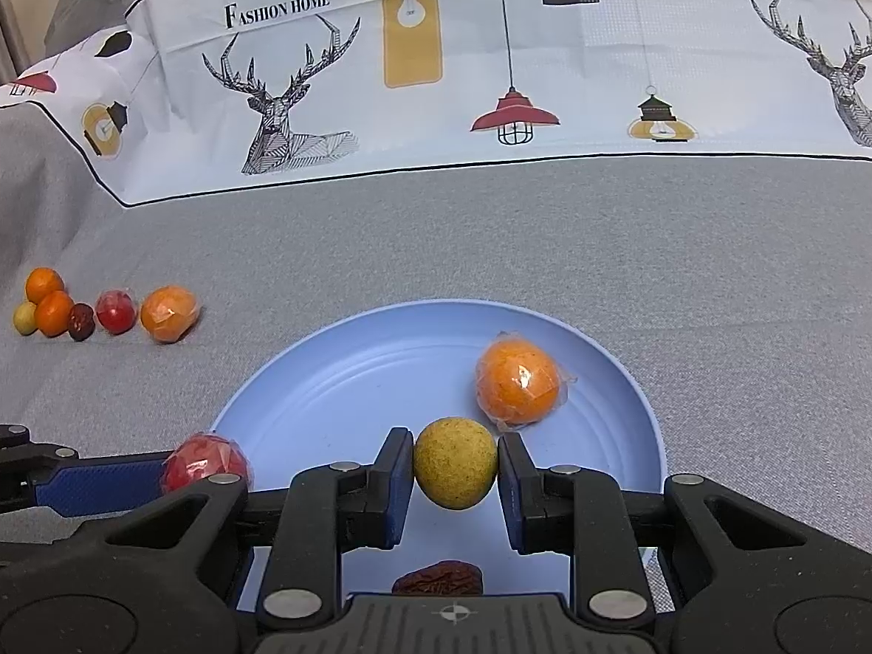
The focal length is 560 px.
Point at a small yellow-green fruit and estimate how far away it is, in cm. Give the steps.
Location: (455, 462)
Endpoints: (455, 417), (455, 511)
Apparent size = 511 - 417 = 94 px
Actual size ~ 2.4 cm
Distance = focal length * actual size / apparent size = 560 * 2.4 / 94 = 14.3 cm
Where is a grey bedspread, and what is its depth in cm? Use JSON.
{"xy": [757, 278], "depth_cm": 31.1}
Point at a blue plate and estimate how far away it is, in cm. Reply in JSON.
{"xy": [617, 402], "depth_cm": 23.4}
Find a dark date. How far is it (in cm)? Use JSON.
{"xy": [437, 580], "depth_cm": 17.8}
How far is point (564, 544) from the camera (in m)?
0.097
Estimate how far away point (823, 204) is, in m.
0.362
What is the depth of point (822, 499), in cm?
19.4
